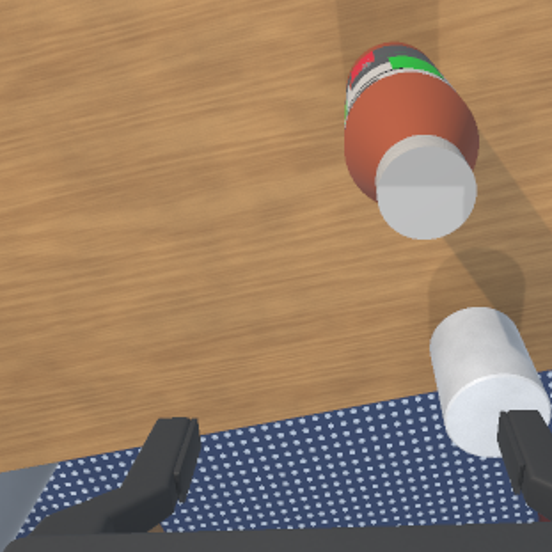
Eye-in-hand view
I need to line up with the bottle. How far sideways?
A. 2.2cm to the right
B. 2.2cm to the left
A.
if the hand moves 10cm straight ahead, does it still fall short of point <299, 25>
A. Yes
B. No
A.
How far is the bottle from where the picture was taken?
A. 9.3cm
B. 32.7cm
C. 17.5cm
C.
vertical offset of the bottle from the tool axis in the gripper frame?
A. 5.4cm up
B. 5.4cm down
A.
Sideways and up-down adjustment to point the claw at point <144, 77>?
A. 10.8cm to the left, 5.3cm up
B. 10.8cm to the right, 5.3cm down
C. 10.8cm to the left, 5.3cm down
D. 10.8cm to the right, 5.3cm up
A.
